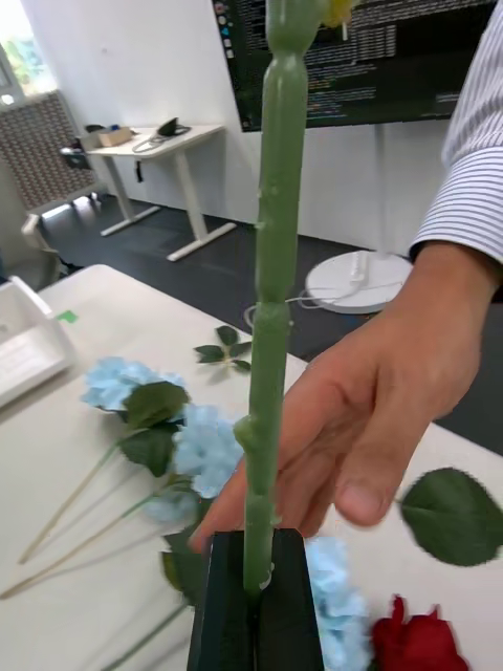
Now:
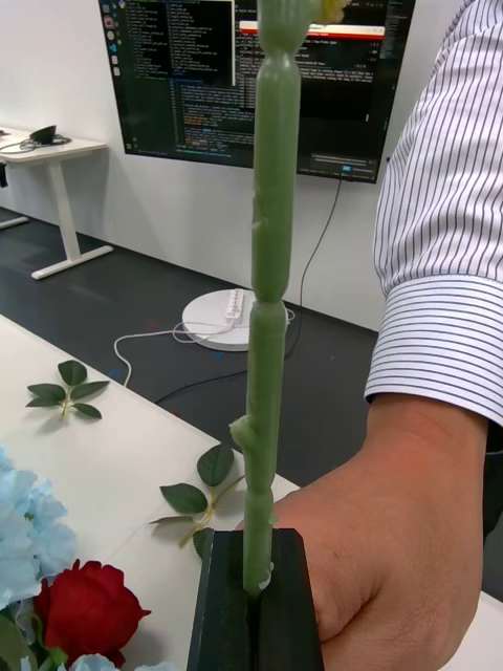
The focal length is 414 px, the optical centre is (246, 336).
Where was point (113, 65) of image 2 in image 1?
[226, 48]
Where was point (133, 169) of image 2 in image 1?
[249, 145]
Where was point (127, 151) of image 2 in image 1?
[244, 129]
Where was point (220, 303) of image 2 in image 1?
[344, 267]
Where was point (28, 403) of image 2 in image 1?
[197, 360]
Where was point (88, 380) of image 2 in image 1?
[240, 341]
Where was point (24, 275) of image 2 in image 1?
[162, 258]
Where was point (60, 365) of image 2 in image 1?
[217, 329]
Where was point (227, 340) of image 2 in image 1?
[353, 303]
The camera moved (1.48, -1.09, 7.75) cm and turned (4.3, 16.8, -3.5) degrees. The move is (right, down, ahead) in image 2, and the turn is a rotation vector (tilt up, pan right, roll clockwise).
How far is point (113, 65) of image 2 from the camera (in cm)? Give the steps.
Same point in image 1: (226, 48)
Lens distortion: small
Corrected for the turn = (226, 48) rotated by (-4.3, -16.8, 3.5) degrees = (120, 74)
Disparity in y = 74 - 65 = 9 px, too small to triangulate
Estimated depth ~ 157.8 cm
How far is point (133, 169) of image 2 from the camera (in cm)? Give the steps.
Same point in image 1: (249, 145)
Lens distortion: small
Corrected for the turn = (249, 145) rotated by (-4.3, -16.8, 3.5) degrees = (137, 172)
Disparity in x = 137 - 133 = 4 px, too small to triangulate
Estimated depth ~ 234.1 cm
